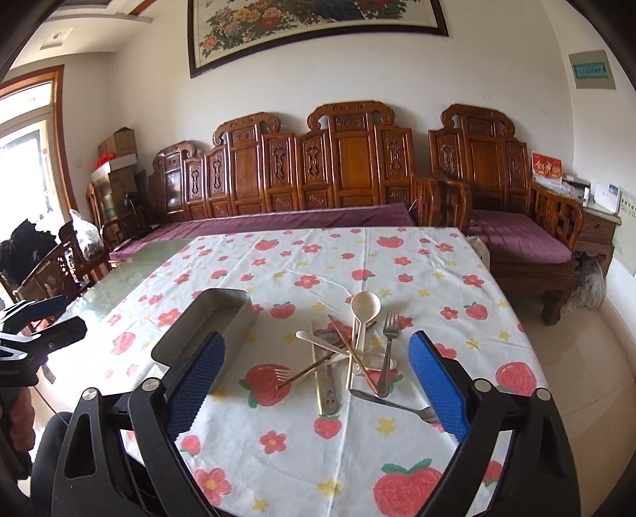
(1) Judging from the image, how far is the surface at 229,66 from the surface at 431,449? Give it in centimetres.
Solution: About 205.2 centimetres
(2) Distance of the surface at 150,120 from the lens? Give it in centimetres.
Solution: About 149.1 centimetres
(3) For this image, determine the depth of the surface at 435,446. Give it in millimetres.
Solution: About 210 millimetres
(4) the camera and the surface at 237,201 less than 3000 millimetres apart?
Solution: Yes
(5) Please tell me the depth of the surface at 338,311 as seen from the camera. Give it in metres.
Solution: About 0.461 metres
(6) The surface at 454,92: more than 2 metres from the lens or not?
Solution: No
